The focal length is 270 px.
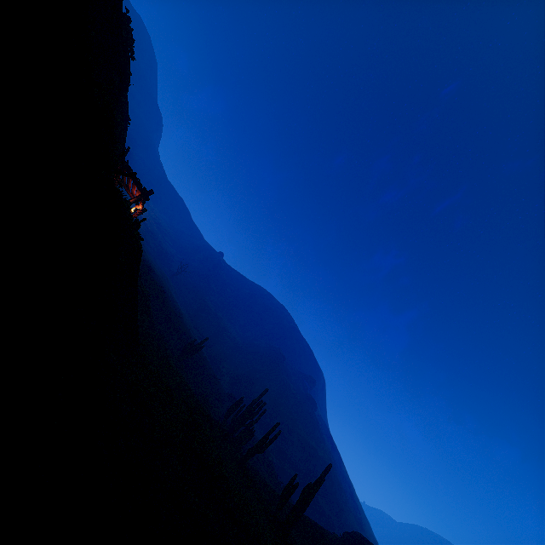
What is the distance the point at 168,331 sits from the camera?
35406mm

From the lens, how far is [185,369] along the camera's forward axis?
110 ft

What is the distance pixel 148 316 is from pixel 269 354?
5690 centimetres

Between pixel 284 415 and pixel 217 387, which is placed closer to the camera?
pixel 217 387

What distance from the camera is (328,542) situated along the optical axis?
1878 cm

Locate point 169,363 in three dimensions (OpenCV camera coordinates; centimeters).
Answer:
(-814, 720, 2162)

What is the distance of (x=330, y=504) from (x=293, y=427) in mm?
13679

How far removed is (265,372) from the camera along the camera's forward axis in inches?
2603

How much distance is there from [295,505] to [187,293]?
63514 millimetres

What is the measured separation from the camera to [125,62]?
11.7m

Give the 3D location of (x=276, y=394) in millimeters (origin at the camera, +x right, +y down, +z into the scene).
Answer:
(869, 27705, 61781)

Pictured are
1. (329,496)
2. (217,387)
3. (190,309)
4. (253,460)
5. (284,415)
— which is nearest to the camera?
(253,460)

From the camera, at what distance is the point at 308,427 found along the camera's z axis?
6262 centimetres

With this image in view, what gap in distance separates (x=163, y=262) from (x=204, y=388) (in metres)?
48.7

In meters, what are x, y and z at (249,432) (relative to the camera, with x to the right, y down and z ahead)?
(-2.08, 14.17, 24.19)

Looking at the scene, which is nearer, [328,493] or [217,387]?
[217,387]

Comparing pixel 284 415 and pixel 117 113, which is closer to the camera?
pixel 117 113

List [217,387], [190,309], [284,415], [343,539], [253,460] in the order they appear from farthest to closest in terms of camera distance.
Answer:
[190,309], [284,415], [217,387], [253,460], [343,539]

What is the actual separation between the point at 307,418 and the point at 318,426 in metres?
4.81

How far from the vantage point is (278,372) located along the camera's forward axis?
70125 millimetres

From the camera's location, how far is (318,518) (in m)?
43.3

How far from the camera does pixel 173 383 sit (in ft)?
54.6

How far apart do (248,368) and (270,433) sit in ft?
156
